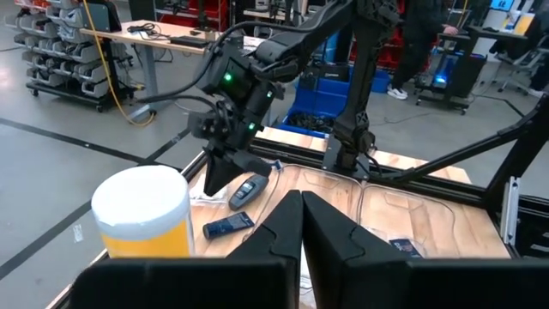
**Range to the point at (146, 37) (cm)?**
216.0

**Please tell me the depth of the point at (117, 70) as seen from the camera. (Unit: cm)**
284.6

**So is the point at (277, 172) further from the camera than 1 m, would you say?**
no

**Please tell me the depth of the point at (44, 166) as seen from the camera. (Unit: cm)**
197.4

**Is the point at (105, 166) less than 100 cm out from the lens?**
no

